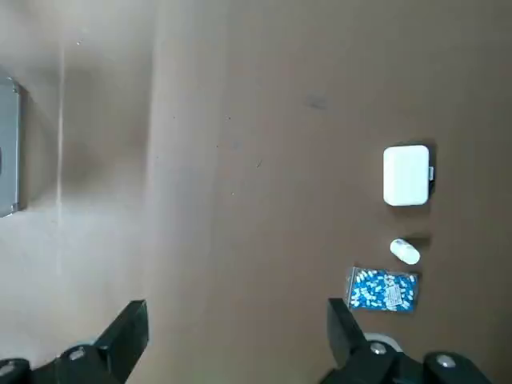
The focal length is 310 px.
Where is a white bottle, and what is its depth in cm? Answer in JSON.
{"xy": [401, 248], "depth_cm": 57.9}
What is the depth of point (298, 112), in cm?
56.7
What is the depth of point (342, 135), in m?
0.574
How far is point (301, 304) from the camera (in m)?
0.626
